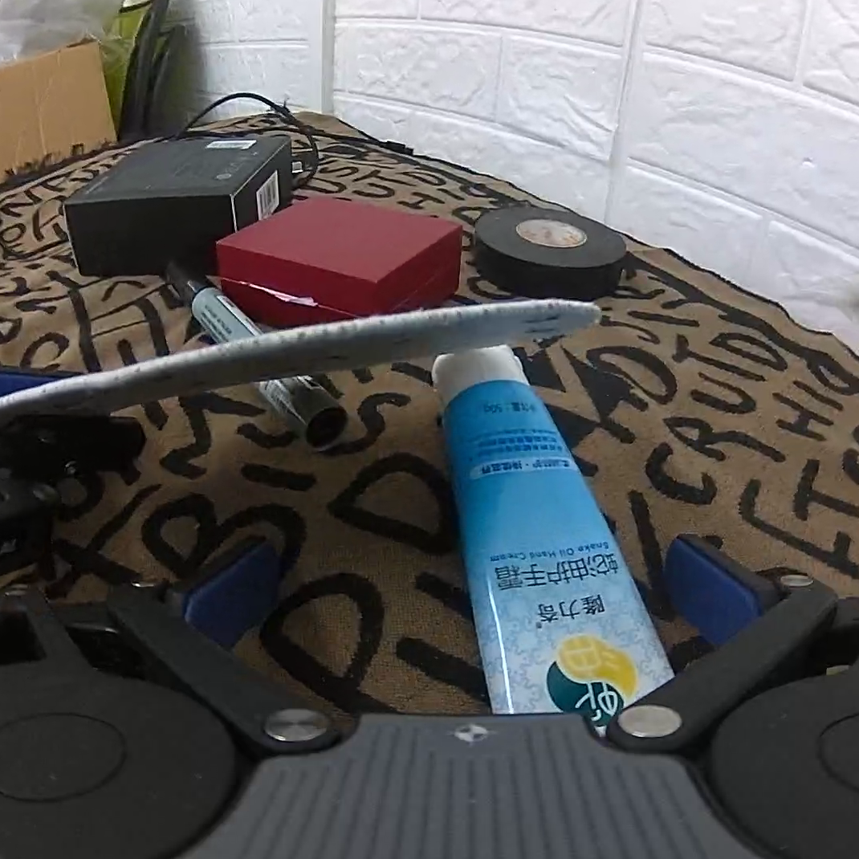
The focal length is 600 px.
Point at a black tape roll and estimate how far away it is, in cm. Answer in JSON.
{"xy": [540, 253], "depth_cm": 24.5}
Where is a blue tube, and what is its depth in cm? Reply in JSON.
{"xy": [567, 637], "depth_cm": 10.3}
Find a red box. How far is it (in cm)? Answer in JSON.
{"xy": [327, 257], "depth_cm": 19.1}
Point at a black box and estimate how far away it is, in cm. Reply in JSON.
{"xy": [175, 195], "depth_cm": 21.6}
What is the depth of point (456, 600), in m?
0.13
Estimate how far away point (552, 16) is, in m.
0.29
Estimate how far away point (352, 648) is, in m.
0.12
